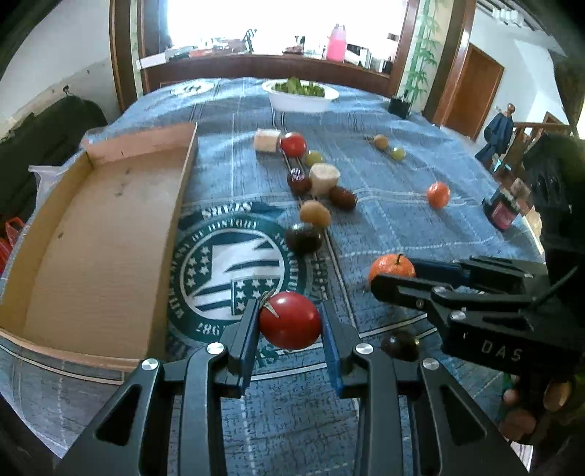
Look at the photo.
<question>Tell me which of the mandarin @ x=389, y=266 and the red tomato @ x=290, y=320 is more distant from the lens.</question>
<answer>The mandarin is the more distant one.</answer>
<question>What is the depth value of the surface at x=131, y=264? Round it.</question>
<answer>It's about 15 cm away.</answer>
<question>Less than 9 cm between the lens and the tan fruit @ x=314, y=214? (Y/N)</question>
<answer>N</answer>
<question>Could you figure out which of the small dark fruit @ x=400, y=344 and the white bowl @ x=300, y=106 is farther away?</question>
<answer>My answer is the white bowl.</answer>
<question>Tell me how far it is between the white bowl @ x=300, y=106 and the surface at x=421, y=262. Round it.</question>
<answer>About 33 cm, straight-line.</answer>
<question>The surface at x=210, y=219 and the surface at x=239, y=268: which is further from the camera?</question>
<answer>The surface at x=210, y=219 lies farther out.</answer>
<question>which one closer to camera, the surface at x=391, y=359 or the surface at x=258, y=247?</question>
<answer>The nearer one is the surface at x=391, y=359.</answer>
